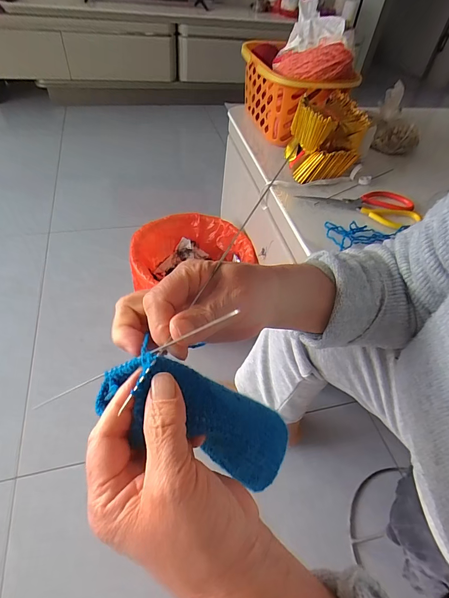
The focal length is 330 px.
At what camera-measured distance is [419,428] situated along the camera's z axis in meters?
0.30

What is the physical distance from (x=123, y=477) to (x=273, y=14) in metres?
2.65

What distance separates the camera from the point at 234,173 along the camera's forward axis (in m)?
1.04

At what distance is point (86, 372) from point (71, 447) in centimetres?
19.7

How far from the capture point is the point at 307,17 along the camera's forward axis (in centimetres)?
72.8

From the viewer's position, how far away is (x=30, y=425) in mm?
720

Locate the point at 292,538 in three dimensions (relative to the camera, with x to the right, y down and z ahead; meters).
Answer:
(0.131, 0.465, 0.648)

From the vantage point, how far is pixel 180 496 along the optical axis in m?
0.15

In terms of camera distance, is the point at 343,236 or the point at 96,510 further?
the point at 343,236

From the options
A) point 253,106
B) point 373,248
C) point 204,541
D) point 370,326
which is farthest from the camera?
point 253,106

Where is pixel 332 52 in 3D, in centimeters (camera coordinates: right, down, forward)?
(21.7, -49.5, 67.0)

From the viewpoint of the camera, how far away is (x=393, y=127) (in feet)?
2.68

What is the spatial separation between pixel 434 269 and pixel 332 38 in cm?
70.6

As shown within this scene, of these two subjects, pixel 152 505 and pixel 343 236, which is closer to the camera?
pixel 152 505

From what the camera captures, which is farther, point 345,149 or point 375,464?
point 375,464

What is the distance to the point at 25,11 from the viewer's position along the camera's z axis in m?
1.85

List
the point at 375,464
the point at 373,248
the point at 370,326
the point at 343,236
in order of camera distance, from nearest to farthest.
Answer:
the point at 370,326
the point at 373,248
the point at 343,236
the point at 375,464

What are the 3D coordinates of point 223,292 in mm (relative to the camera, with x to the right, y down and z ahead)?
(-1, -5, 230)

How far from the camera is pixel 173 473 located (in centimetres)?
15.7

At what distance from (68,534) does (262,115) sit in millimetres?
1002

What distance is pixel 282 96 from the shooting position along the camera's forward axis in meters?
0.74

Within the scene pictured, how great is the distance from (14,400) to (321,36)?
3.516 feet

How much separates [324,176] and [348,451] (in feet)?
2.01
